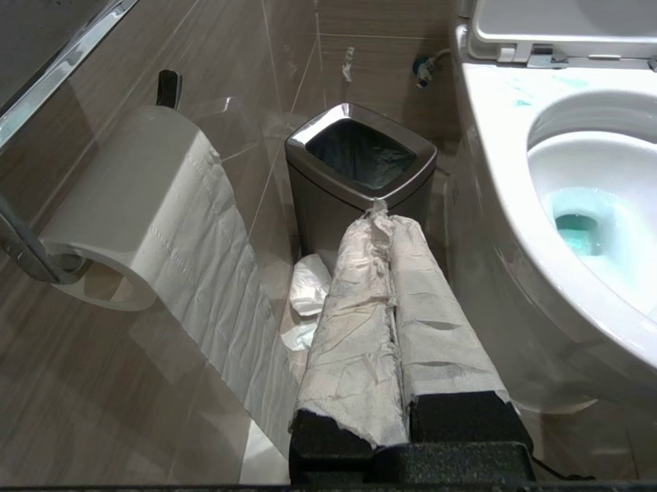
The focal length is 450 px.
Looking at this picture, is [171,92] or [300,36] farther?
[300,36]

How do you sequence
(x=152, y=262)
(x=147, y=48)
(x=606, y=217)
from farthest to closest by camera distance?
(x=606, y=217)
(x=147, y=48)
(x=152, y=262)

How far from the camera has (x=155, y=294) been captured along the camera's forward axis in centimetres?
23.0

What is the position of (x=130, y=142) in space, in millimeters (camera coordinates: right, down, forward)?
(-109, -57, 247)

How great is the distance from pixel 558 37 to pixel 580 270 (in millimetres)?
356

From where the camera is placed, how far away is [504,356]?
68.7cm

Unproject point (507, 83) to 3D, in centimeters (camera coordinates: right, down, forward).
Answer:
(24.3, -22.0, 59.4)

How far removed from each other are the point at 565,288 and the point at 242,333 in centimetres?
29.3

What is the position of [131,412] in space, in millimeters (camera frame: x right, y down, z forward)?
(-172, 146, 389)

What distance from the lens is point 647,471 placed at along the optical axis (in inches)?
25.59

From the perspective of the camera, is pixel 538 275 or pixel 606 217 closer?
pixel 538 275

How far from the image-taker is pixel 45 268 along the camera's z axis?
0.195 meters

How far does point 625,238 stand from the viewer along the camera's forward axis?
2.049 ft

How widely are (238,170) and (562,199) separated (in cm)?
48.3

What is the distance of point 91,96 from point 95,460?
0.898 ft

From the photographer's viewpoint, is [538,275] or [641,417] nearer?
[538,275]

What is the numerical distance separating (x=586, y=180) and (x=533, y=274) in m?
0.323

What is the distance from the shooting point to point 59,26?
0.524 feet

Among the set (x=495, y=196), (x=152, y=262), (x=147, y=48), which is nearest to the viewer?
(x=152, y=262)

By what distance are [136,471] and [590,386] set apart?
479mm

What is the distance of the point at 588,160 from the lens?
0.642 meters

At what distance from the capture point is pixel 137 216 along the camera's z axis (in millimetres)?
225

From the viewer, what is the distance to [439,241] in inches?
40.24
